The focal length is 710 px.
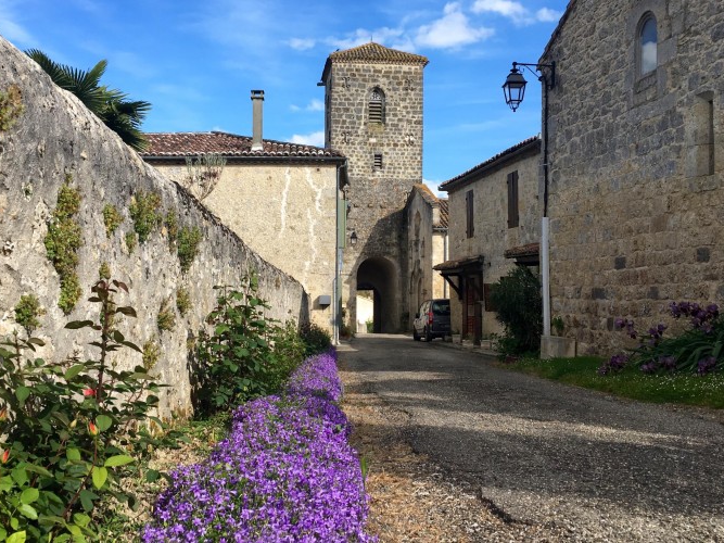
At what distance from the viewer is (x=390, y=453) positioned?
5.40 m

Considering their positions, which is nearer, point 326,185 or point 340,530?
point 340,530

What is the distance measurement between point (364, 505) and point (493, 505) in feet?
2.99

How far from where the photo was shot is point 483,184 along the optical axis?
70.7 feet

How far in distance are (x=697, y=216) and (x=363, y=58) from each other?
84.4 ft

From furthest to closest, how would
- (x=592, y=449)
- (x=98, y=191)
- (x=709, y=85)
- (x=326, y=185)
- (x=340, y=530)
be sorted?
(x=326, y=185) > (x=709, y=85) > (x=592, y=449) > (x=98, y=191) > (x=340, y=530)

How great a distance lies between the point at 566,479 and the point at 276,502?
2.21m

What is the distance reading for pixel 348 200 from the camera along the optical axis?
3322 cm

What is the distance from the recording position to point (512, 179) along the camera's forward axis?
63.0 feet

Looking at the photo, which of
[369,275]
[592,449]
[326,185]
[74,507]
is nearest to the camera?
[74,507]

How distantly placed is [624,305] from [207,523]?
998 cm

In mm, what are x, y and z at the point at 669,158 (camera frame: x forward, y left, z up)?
(10469, -4424, 1636)

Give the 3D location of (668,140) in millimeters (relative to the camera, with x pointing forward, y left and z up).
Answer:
(10477, -4412, 1888)

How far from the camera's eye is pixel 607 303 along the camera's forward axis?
11.9 meters

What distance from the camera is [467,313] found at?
22.8 meters

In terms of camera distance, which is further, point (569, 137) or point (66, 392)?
point (569, 137)

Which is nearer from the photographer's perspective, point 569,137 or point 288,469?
point 288,469

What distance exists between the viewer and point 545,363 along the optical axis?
1228cm

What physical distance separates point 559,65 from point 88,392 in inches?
490

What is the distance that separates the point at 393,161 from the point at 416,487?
99.3ft

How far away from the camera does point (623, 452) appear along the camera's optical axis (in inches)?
209

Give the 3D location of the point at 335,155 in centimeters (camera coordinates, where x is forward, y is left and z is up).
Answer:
(2083, 77, 338)

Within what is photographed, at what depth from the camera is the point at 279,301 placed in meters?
11.5
